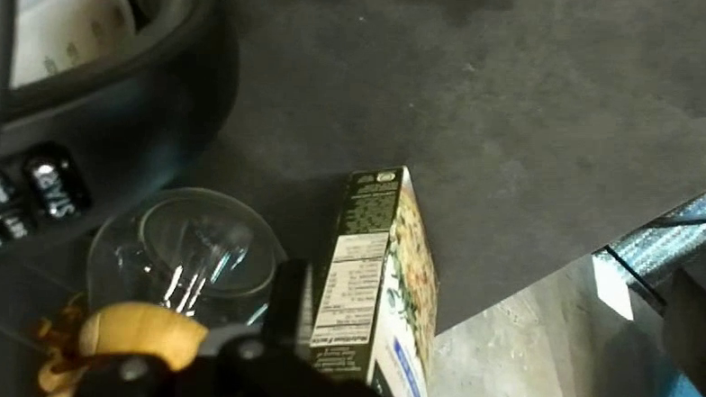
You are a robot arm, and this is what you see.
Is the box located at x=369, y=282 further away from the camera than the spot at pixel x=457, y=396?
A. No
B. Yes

A.

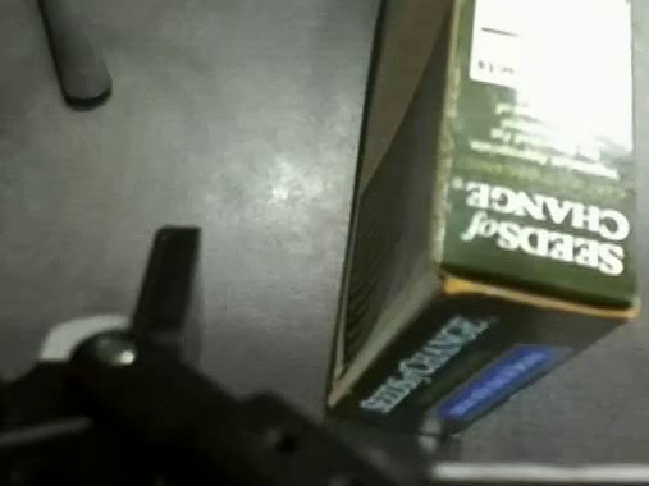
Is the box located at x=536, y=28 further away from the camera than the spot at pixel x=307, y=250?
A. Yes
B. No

B.

